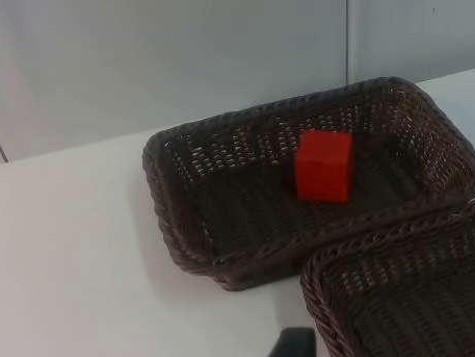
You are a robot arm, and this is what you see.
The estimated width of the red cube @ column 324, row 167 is 2.0 in.
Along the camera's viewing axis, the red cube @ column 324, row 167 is 22.8 in out.
